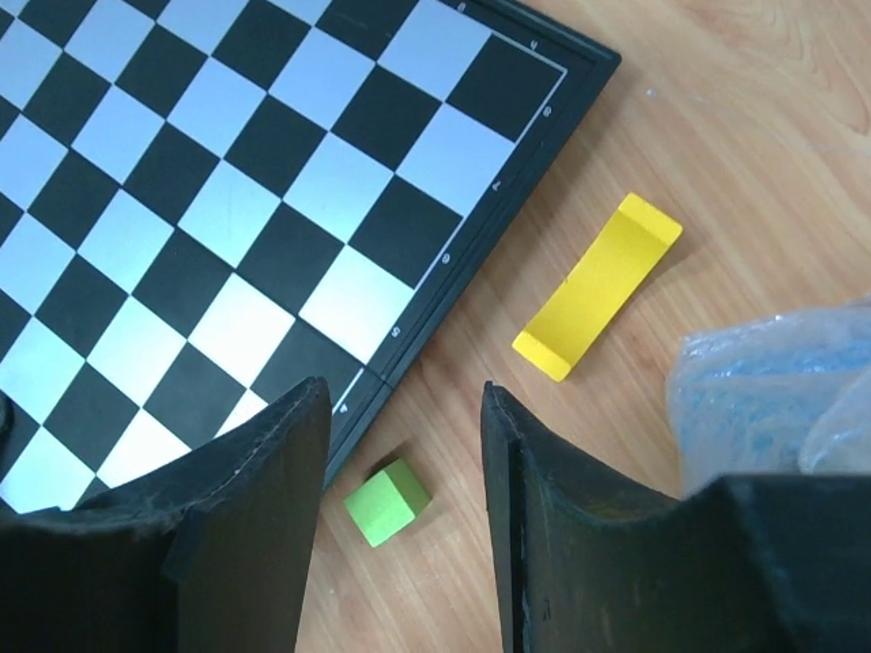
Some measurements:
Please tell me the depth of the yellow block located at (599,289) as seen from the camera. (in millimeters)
239 millimeters

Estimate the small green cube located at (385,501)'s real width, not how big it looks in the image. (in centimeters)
3.3 centimeters

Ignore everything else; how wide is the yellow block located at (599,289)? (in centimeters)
2.5 centimeters

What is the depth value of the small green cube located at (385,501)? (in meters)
0.250 meters

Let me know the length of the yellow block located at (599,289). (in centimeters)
7.5 centimeters

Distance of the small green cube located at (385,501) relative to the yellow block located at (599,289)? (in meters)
0.126 meters

